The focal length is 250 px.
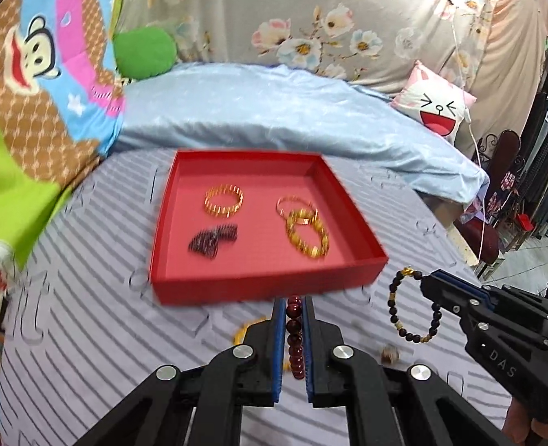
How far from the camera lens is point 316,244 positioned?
31.8cm

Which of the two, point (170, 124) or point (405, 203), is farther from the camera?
point (170, 124)

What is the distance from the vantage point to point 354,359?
6.9 centimetres

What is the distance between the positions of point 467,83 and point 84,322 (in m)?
1.665

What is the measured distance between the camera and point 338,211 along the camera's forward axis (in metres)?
0.352

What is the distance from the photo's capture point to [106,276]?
0.775 feet

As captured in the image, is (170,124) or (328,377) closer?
(328,377)

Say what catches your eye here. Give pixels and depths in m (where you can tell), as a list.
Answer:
- red tray [252, 289]: 0.228 m
- small ring [390, 354]
- dark red bead bracelet [295, 340]

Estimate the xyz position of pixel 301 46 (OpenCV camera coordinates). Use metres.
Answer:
(0.116, -0.882, 1.019)

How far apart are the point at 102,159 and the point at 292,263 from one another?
445mm

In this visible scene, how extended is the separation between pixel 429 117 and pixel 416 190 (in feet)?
2.065

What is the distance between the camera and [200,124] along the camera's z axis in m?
0.499

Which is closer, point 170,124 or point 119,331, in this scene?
point 119,331

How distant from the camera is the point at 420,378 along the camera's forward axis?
0.180 ft

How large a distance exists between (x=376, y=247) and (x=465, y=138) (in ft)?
4.474

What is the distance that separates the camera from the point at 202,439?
0.041 m

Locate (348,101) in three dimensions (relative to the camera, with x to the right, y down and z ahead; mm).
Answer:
(297, -504, 912)

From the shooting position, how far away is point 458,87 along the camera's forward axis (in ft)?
3.050
